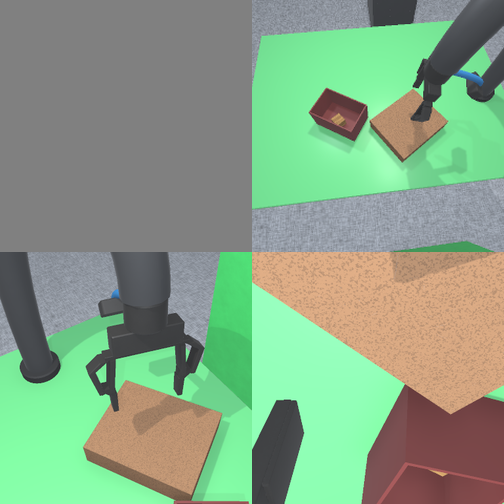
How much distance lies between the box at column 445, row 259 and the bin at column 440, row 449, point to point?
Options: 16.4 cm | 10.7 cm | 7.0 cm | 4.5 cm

16.4 cm

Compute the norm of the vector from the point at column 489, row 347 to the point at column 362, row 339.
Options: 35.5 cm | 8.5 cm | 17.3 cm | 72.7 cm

8.5 cm

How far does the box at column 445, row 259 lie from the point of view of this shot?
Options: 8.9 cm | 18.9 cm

18.9 cm

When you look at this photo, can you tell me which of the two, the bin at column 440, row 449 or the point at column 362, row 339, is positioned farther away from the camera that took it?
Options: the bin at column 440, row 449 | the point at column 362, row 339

the bin at column 440, row 449

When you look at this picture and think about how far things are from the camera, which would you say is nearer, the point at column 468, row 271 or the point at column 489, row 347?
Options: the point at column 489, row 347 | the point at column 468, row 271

the point at column 468, row 271

